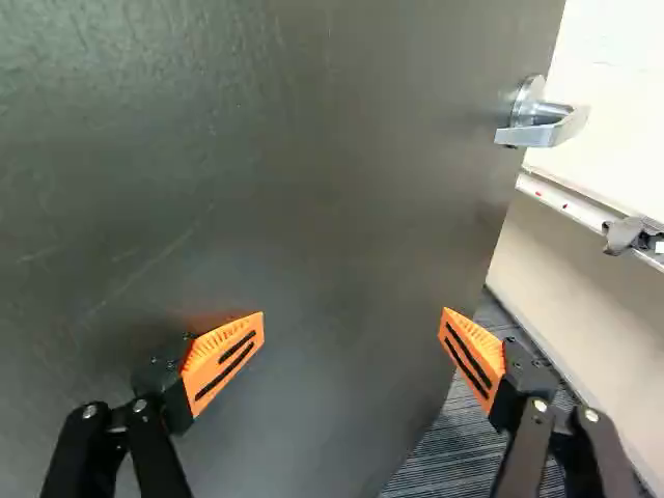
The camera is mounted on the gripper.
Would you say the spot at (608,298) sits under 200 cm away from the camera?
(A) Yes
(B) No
(A) Yes
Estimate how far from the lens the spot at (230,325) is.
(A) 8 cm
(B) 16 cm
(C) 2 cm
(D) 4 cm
(B) 16 cm
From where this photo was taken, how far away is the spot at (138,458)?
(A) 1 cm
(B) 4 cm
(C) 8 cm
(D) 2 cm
(C) 8 cm
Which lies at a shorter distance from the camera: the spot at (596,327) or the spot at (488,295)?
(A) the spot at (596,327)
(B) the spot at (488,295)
(A) the spot at (596,327)
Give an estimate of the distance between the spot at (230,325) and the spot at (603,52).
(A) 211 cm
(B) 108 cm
(B) 108 cm
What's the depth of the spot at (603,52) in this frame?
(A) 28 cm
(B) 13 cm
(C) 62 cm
(C) 62 cm
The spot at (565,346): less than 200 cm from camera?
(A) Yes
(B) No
(A) Yes
